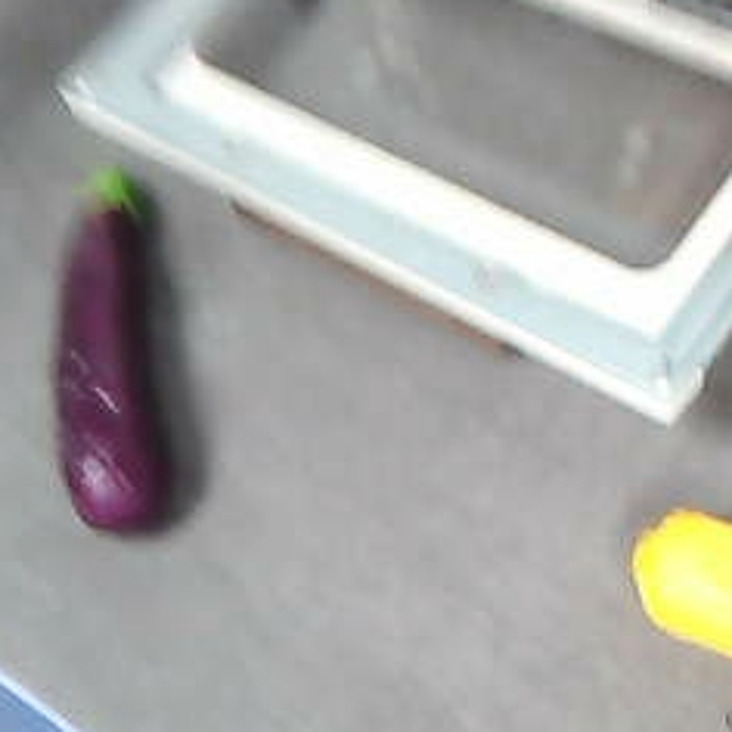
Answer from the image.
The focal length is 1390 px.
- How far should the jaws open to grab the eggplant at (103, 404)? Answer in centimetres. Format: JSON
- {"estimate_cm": 3.3}
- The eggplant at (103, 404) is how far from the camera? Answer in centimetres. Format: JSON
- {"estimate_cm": 50.4}
